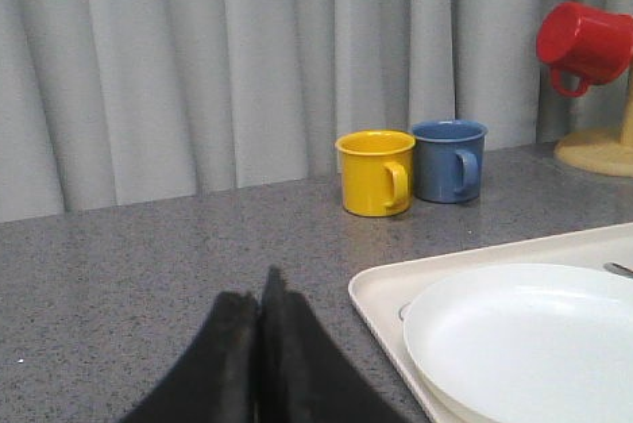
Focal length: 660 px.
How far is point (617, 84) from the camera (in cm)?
83.4
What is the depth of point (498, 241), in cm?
58.9
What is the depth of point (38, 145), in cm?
70.1
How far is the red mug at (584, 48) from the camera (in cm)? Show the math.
Physical size ~ 10.1 cm
Edge pixels: (573, 96), (595, 8)
Size in the image = sqrt((595 - 573)**2 + (96 - 8)**2) = 91 px
Distance = focal length * physical size / size in the image = 660 * 10.1 / 91 = 73.3 cm
